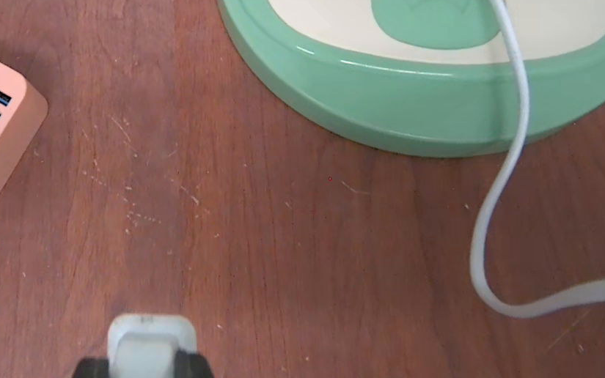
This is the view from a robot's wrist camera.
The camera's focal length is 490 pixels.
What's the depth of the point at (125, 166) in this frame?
10.1 in
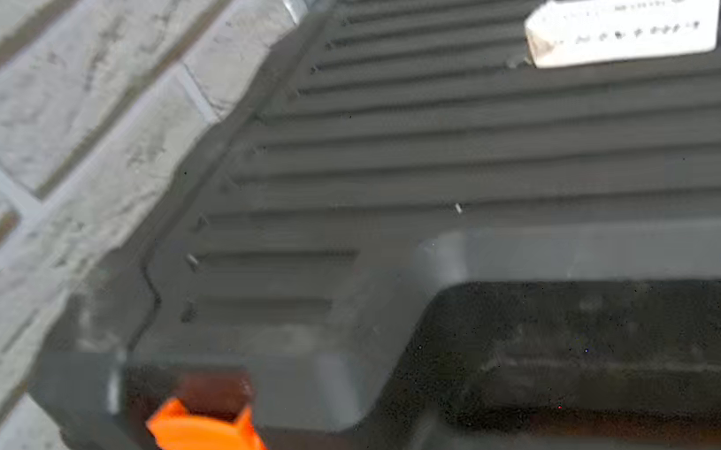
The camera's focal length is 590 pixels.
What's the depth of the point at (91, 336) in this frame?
7.9 in
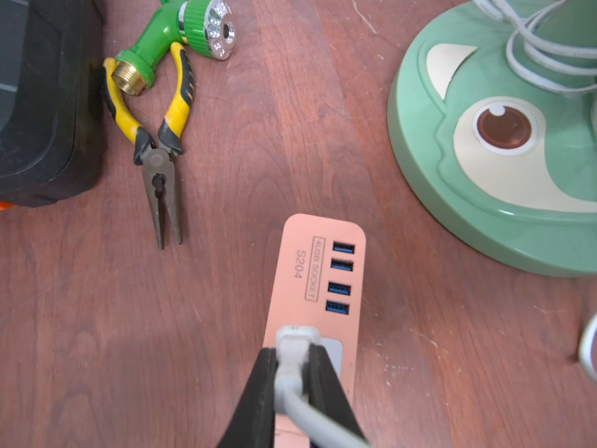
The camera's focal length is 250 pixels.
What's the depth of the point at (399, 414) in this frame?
6.1 in
